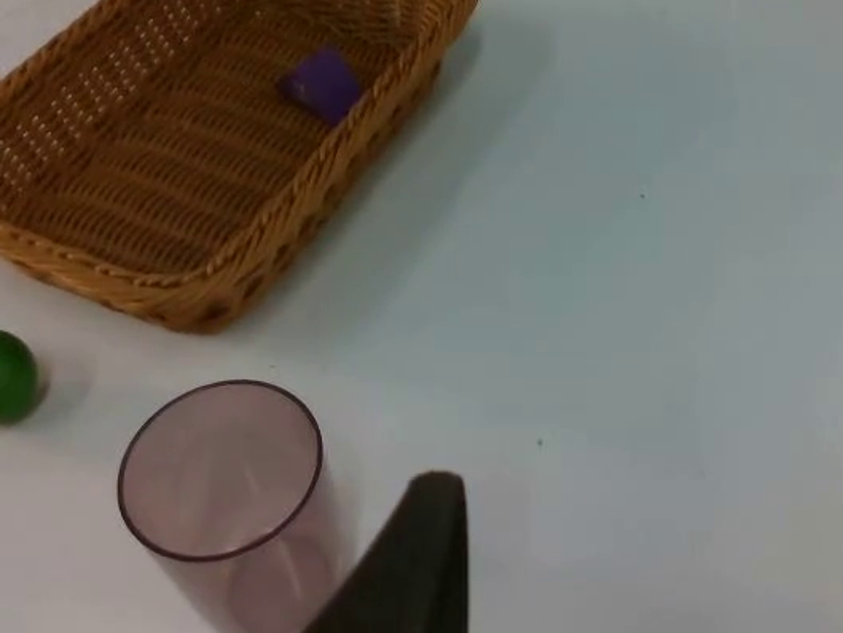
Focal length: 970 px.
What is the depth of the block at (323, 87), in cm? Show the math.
Physical size ≈ 3.8 cm
Edge pixels: (302, 108), (348, 63)
Apparent size = √((348 - 302)² + (108 - 63)²) = 64 px
Depth = focal length × physical size / apparent size = 970 × 3.8 / 64 = 57.6 cm
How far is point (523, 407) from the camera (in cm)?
46.2
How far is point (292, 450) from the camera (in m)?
0.365
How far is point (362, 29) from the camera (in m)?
0.641
